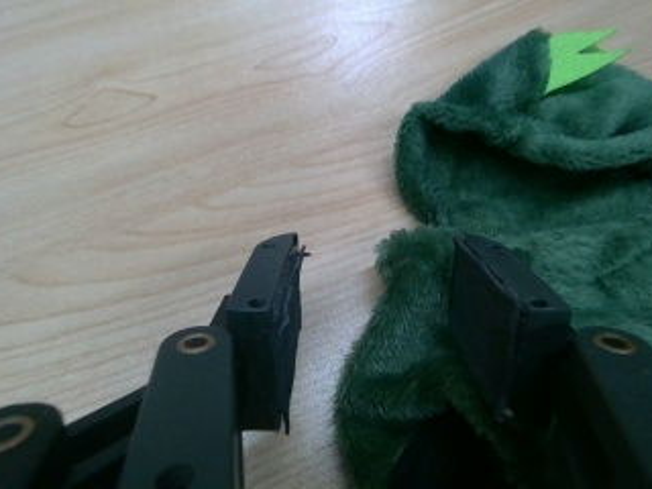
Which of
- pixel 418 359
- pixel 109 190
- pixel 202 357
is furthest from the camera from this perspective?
pixel 109 190

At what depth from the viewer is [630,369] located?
0.060 meters

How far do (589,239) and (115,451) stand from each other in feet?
0.382

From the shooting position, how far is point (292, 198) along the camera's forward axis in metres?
0.139

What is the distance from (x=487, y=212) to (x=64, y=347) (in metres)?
0.123

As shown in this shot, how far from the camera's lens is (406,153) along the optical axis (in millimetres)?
135

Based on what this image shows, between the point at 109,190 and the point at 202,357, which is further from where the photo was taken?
the point at 109,190

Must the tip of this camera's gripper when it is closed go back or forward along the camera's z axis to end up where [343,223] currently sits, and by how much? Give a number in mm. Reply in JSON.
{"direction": "forward", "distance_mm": 22}

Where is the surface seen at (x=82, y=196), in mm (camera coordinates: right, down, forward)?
(-75, -15, 136)

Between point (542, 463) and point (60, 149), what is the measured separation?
15.6 cm

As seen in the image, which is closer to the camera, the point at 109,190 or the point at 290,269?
the point at 290,269

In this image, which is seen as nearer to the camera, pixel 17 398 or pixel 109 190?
pixel 17 398

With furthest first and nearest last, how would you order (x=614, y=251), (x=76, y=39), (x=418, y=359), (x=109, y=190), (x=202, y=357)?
(x=76, y=39) > (x=109, y=190) > (x=614, y=251) > (x=418, y=359) > (x=202, y=357)

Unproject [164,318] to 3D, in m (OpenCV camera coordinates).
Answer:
(-0.043, 0.020, 0.119)

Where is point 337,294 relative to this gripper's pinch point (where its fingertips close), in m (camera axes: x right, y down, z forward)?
(-0.008, 0.006, 0.011)

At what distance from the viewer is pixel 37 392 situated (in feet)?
0.356

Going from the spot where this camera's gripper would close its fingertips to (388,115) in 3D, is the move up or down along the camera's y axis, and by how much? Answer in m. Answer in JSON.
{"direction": "up", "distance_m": 0.054}

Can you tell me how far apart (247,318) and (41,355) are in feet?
0.242

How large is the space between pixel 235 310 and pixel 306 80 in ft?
0.381

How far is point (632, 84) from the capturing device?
141 millimetres

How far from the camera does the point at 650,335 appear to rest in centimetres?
9.7

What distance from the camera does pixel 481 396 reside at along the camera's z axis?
0.078 meters

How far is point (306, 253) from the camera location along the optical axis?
127 millimetres

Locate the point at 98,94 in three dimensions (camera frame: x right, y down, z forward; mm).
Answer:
(-80, -53, 155)

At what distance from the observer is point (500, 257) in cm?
8.2

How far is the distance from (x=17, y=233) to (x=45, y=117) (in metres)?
0.045

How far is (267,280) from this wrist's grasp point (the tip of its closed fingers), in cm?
3.9
